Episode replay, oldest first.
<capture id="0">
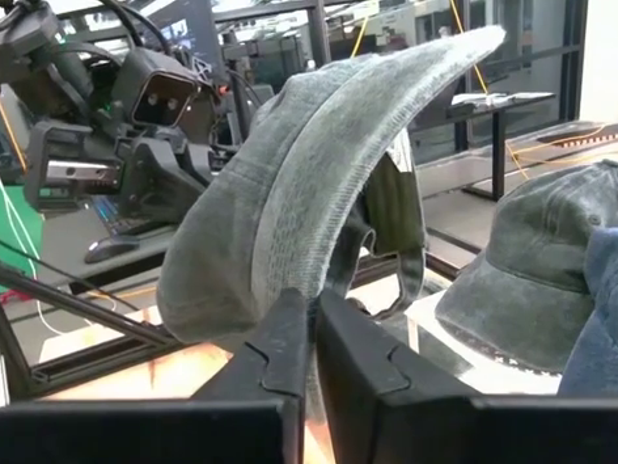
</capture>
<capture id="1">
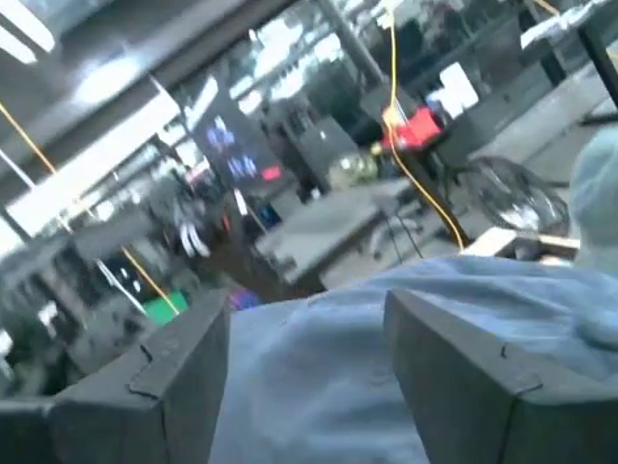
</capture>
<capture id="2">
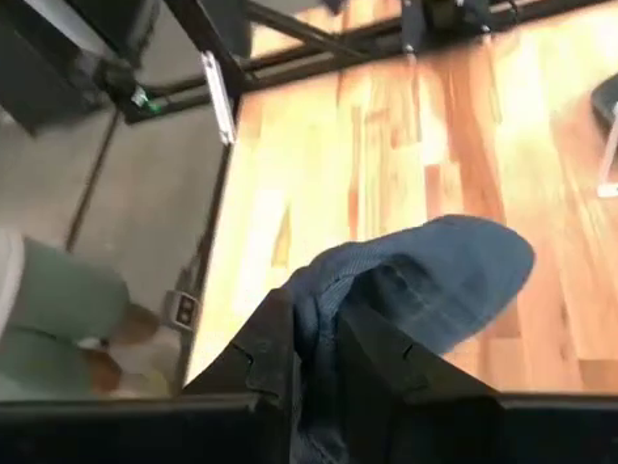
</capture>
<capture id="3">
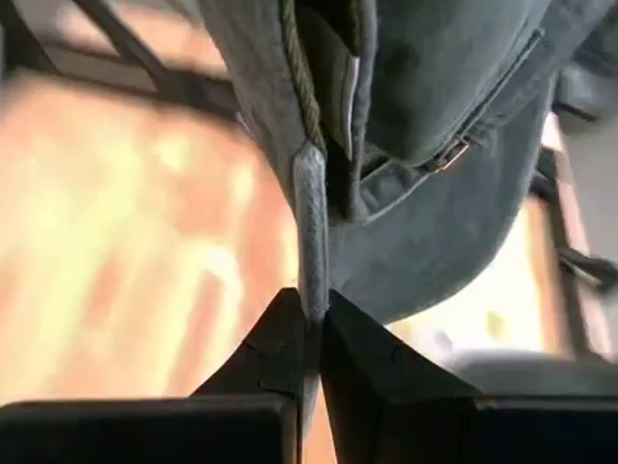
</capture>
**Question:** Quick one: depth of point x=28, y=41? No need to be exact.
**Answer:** 51 cm.

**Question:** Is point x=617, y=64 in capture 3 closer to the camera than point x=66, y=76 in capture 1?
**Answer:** Yes.

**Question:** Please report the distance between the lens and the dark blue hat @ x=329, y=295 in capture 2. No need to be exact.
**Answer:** 10 cm.

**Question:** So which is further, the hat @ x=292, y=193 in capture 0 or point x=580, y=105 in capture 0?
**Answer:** Point x=580, y=105 in capture 0.

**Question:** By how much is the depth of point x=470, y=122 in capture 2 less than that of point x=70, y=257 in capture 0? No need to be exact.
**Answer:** 43 cm.

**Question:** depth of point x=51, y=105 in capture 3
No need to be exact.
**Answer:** 54 cm.

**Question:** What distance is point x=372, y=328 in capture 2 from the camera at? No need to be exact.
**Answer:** 8 cm.

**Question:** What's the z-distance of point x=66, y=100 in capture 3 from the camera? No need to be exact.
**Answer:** 55 cm.

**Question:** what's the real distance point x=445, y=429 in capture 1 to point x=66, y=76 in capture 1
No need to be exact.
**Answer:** 401 cm.

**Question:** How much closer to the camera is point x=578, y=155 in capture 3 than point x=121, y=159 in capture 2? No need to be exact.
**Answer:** 40 cm.

